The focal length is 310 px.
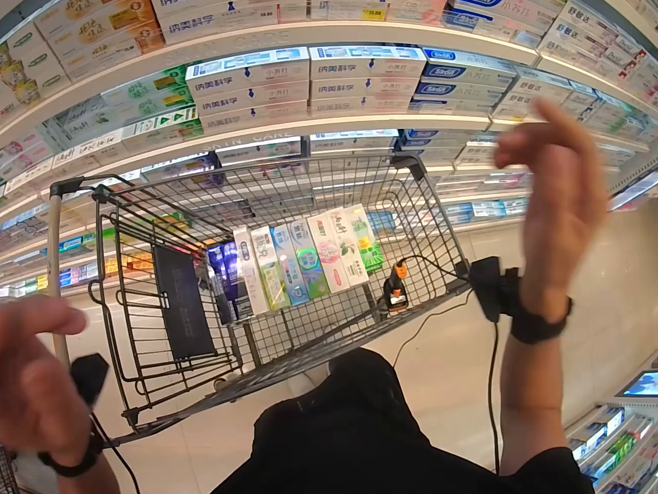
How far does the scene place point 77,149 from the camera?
0.508m

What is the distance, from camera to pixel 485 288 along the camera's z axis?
0.842ft

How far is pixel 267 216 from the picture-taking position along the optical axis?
85.7 centimetres

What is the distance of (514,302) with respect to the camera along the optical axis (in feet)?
0.757

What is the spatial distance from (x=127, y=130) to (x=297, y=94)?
14.55 inches

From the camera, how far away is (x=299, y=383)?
116.3 cm

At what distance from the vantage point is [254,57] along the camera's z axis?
0.459 meters

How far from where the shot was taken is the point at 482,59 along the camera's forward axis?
0.512m

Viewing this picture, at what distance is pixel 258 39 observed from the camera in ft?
1.246

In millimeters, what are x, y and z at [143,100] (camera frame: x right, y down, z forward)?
(-369, -299, 489)

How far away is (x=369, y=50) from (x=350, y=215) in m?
0.469

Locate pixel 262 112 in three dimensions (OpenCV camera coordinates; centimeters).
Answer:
(-13.3, -27.2, 57.2)

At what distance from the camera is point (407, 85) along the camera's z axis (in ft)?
1.844

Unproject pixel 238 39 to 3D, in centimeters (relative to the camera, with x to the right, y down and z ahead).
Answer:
(-13.5, -31.3, 37.4)

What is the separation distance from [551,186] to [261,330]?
0.844 metres
